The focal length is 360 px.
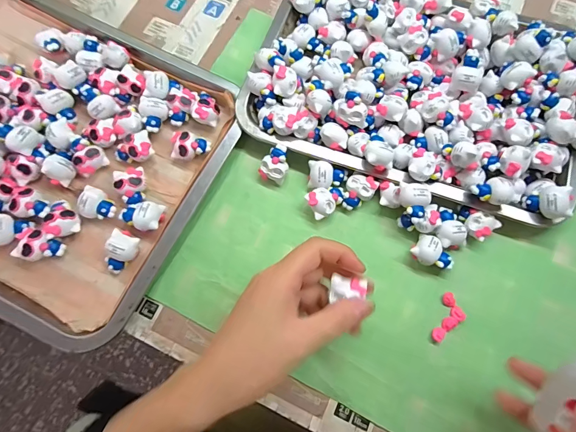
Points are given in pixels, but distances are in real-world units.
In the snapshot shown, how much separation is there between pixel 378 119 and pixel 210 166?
0.157m

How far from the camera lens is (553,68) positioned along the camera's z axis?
0.965 feet

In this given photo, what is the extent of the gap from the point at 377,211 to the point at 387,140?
2.50 inches

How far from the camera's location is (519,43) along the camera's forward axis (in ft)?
0.976

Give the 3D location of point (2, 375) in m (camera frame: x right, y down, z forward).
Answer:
(-0.781, 0.436, 1.107)

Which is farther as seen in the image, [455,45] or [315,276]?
[455,45]

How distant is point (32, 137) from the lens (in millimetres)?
335

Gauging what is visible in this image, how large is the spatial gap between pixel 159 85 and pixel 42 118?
4.26 inches

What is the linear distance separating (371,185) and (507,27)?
0.194 meters

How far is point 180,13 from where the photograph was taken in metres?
0.398

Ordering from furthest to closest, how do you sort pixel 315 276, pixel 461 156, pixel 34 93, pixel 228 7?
pixel 228 7, pixel 34 93, pixel 461 156, pixel 315 276

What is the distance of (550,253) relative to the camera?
0.972 feet

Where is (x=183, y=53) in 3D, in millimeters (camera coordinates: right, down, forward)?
(-108, -172, 384)

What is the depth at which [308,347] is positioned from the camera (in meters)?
0.217

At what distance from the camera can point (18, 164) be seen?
33.4 cm

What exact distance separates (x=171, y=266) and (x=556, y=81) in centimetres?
37.0

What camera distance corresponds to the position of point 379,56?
12.94 inches

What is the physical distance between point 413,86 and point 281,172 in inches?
5.71

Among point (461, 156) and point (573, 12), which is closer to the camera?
point (461, 156)

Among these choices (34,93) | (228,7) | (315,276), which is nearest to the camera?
(315,276)

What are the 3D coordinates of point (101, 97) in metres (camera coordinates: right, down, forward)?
(-0.171, -0.111, 0.347)

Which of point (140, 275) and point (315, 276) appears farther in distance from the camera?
point (140, 275)

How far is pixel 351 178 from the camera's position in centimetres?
31.4
